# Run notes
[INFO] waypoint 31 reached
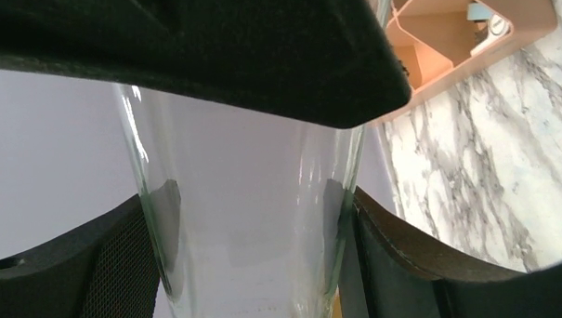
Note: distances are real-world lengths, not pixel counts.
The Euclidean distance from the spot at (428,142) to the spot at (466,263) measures 49.2 cm.
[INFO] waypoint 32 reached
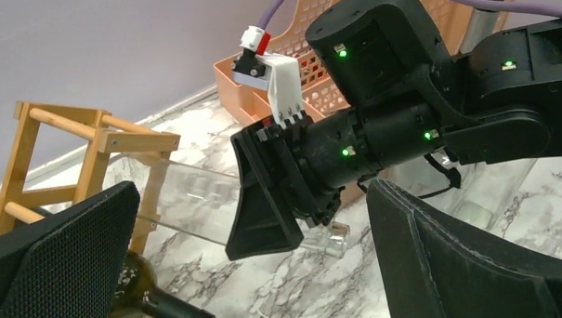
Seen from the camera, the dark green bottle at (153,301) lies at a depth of 42.3 cm.
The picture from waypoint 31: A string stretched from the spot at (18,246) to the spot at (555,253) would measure 64.9 cm.
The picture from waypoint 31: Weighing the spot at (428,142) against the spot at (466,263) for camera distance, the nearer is the spot at (466,263).
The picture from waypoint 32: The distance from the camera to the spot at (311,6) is 75.4 cm.
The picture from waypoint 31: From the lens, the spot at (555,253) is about 37.0 cm away.
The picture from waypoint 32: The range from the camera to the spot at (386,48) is 24.9 cm.
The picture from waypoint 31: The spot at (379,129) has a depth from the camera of 67.9 cm.
